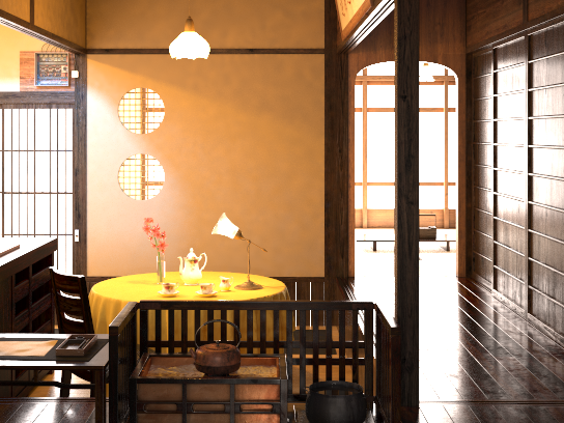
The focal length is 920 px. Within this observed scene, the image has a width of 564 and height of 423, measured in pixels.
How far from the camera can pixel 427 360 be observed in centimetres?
534

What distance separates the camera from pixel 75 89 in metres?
8.16

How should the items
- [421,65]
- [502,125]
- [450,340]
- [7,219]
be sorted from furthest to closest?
[421,65], [7,219], [502,125], [450,340]

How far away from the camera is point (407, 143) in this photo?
14.3 feet

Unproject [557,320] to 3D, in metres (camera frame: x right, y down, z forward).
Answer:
(1.71, 0.67, 5.85)

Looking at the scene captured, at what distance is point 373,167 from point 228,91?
8.78m

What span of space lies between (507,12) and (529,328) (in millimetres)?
2304

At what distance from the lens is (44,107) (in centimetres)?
819

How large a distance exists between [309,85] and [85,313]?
3839 millimetres

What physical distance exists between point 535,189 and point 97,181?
391 centimetres

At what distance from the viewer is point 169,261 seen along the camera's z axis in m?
8.32

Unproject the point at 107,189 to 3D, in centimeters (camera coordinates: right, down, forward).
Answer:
(-157, -20, 825)

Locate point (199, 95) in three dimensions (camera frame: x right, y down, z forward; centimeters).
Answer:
(-74, -104, 819)

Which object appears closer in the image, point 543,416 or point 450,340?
point 543,416

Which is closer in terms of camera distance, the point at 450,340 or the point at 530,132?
the point at 450,340

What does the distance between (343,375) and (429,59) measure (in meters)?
4.46

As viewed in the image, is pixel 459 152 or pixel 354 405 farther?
pixel 459 152

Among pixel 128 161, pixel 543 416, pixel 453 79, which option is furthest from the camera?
pixel 453 79

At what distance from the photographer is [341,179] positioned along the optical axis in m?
8.27

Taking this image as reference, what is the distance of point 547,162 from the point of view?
596 cm

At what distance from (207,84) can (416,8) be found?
4.09m

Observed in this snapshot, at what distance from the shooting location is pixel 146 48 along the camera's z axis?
815cm

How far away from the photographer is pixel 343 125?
823 cm
